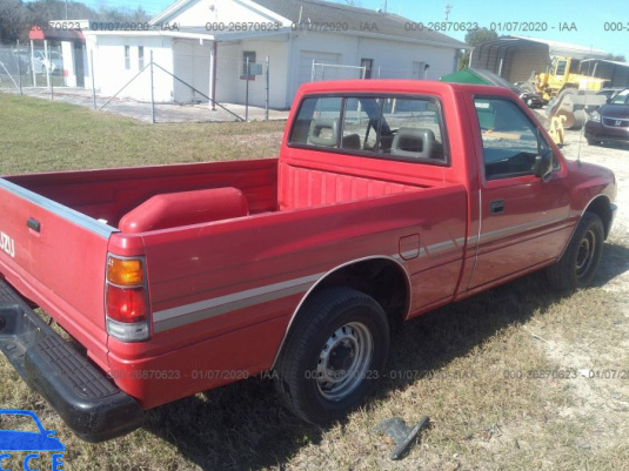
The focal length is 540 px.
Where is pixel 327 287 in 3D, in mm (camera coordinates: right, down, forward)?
(71, 288, 3010)

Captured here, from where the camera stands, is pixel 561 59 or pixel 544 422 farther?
pixel 561 59

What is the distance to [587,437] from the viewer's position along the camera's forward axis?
10.3ft

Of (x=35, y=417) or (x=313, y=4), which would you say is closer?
(x=35, y=417)

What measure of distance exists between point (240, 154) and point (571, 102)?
27.9ft

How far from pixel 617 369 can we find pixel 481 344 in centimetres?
92

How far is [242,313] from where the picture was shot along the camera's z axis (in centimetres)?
243

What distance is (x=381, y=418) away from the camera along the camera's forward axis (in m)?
3.17

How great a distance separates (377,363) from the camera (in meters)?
3.29

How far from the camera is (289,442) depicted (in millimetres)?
2954

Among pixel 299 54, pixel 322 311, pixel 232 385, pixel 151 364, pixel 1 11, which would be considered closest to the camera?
pixel 151 364

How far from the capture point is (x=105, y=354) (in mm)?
2248

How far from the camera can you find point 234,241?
2313mm

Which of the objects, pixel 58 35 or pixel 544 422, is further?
pixel 58 35

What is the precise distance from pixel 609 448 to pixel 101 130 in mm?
13355

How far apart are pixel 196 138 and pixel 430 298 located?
10927 mm

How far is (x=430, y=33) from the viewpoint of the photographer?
97.8ft

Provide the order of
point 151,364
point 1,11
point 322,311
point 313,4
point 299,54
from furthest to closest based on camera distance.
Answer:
point 1,11
point 313,4
point 299,54
point 322,311
point 151,364

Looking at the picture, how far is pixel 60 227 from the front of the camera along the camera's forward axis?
2.48m

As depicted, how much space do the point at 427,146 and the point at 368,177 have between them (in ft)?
1.72

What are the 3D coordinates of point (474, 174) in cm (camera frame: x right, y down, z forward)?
(103, -39, 351)

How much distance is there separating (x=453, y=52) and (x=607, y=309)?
2780cm

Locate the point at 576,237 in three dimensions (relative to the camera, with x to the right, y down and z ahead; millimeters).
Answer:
(2283, 20, 4771)
